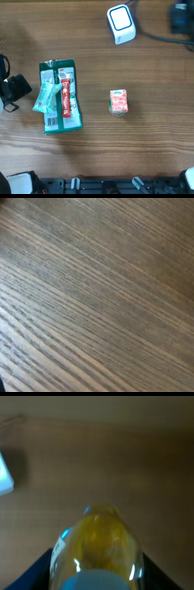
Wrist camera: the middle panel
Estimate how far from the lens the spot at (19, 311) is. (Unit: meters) 0.199m
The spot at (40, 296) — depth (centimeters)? 19.5cm
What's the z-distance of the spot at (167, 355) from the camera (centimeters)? 18.6cm
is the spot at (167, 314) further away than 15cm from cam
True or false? True
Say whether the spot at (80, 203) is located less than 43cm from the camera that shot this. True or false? True
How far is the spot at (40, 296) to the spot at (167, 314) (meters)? 0.076m
